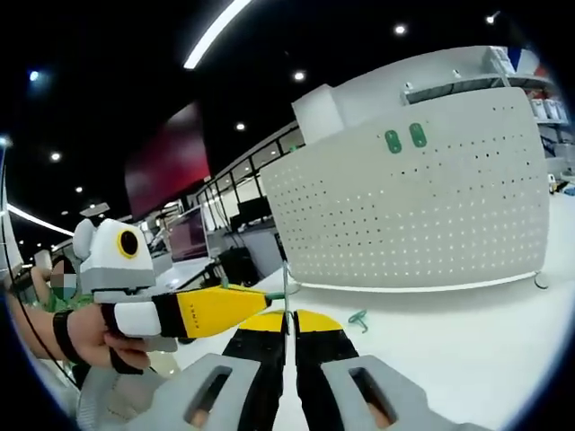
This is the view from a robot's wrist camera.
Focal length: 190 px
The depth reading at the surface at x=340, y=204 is 0.404 metres.
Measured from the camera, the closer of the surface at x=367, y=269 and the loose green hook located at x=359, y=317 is the loose green hook located at x=359, y=317.
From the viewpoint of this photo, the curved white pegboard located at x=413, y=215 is 0.304 metres away.
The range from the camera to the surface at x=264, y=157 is 4.479 metres.
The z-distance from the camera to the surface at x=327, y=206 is 0.428 metres.
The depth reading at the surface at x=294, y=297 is 0.505 metres.
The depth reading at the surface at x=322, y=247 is 0.474 metres.
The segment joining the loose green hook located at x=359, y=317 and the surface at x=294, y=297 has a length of 0.222 metres.
